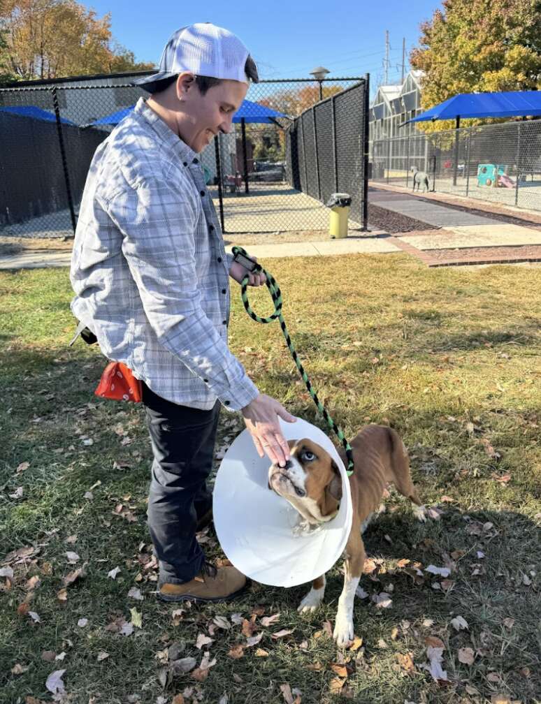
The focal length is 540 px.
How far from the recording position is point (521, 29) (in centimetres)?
2430

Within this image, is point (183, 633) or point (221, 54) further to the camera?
point (183, 633)

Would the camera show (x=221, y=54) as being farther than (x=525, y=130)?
No

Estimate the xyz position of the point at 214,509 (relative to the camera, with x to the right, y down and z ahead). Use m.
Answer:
(-0.24, 0.68, 2.30)

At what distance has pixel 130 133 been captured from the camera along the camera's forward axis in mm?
1668

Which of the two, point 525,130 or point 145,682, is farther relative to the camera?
point 525,130

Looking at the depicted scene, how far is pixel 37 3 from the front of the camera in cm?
3253

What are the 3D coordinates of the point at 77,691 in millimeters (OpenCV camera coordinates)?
(-736, 1297, 2053)

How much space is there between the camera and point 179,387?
1890mm

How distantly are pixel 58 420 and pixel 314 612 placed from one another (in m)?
2.48

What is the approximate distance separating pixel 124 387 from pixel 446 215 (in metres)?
14.4

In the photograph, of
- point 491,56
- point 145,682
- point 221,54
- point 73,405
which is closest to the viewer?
point 221,54

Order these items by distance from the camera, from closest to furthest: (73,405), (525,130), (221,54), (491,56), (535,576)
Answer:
(221,54), (535,576), (73,405), (525,130), (491,56)

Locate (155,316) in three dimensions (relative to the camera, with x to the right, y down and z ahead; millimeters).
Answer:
(-343, -105, 1604)

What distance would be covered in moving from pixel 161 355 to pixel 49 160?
56.3 feet

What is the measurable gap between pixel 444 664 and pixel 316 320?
4146 millimetres

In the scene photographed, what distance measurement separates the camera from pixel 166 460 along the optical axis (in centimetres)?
213

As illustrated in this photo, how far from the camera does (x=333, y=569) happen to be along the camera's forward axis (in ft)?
8.61

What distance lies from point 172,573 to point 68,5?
4161cm

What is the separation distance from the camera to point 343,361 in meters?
4.82

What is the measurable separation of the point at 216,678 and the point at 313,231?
34.6ft

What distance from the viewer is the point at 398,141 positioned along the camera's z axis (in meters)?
33.9

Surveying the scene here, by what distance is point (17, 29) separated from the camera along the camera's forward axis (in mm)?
33312
